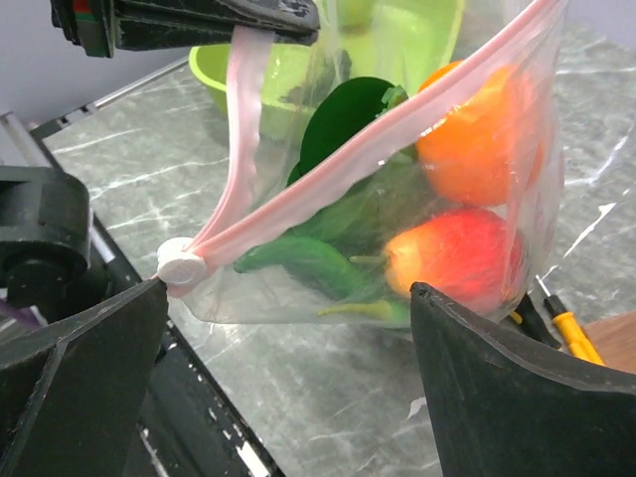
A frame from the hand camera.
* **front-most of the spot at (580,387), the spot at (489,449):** the spot at (580,387)
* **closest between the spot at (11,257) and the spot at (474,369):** the spot at (474,369)
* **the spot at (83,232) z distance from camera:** 305 mm
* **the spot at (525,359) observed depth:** 83 mm
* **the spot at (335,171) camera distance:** 136 mm
